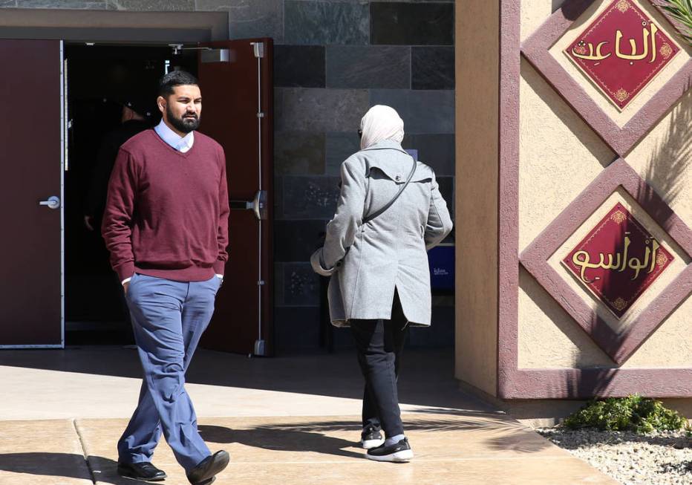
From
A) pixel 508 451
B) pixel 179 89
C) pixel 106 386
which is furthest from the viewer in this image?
pixel 106 386

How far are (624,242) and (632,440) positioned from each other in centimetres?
125

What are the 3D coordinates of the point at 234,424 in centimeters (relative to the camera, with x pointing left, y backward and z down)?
(60, -1254, 98)

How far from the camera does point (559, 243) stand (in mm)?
12906

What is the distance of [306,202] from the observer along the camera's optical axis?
19562 mm

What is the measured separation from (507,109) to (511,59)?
28 cm

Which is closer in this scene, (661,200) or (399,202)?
(399,202)

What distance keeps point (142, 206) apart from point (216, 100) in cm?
945

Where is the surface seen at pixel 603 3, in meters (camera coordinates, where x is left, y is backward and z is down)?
(-1.42, -12.88, -1.32)

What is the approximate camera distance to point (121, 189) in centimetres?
952

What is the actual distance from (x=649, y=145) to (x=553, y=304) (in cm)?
104

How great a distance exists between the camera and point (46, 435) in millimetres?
11859

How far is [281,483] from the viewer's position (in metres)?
10.1

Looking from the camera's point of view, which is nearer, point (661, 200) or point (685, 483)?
point (685, 483)

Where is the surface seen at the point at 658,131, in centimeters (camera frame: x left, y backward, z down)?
(-175, -1312, -63)

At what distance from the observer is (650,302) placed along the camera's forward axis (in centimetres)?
1317

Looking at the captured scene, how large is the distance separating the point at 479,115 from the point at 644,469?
9.99ft

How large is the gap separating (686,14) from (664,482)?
8.38 feet

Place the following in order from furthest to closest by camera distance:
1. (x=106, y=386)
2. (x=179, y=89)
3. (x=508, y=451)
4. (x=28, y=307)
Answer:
(x=28, y=307), (x=106, y=386), (x=508, y=451), (x=179, y=89)

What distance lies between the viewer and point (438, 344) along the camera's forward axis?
19812 mm

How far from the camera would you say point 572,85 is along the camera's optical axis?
42.1 ft

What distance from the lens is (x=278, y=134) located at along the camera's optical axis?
768 inches
